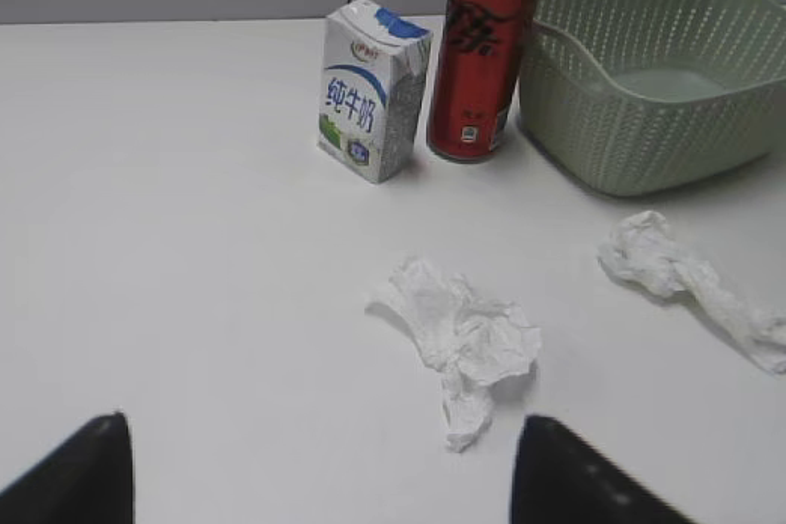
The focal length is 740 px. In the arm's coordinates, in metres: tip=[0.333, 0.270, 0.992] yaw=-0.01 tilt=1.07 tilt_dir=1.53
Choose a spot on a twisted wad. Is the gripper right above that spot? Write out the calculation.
Twisted wad: pixel (688, 282)
Going straight down, the gripper lands: below the picture
Offset right in the picture ≈ 0.240 m
Offset up in the picture ≈ 0.239 m
Picture right, in the arm's axes = (cos(yaw), sin(yaw)) = (cos(-0.01), sin(-0.01)) = (1.000, -0.010)
Picture up, in the arm's axes = (-sin(yaw), cos(yaw)) = (0.010, 1.000)
Move = offset right · picture right + offset up · picture up = 0.240 · (1.000, -0.010) + 0.239 · (0.010, 1.000) = (0.242, 0.237) m
New position = tip + move = (0.333, 0.270) + (0.242, 0.237) = (0.575, 0.507) m
Distance to move = √(0.242² + 0.237²) = 0.339 m
Lined up (within 0.02 m)? 0.339 ≥ 0.02, so no
